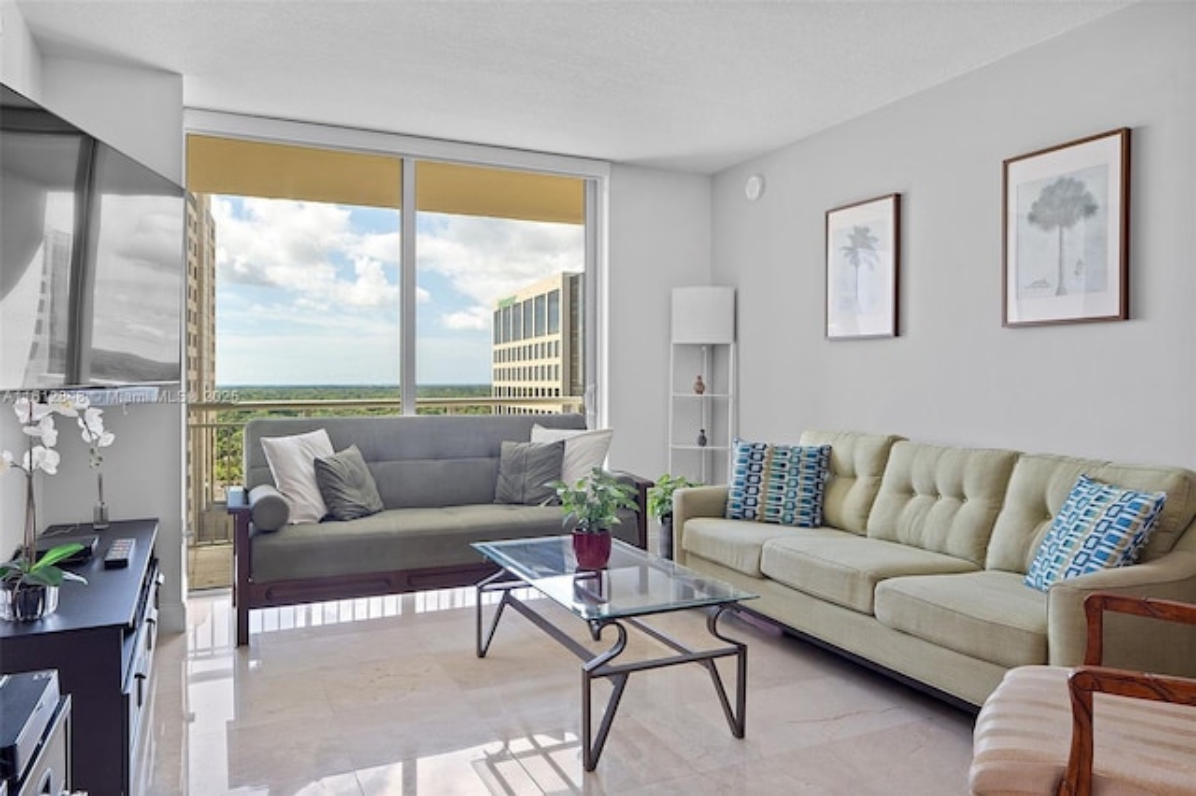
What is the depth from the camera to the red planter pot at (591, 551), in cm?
318.6
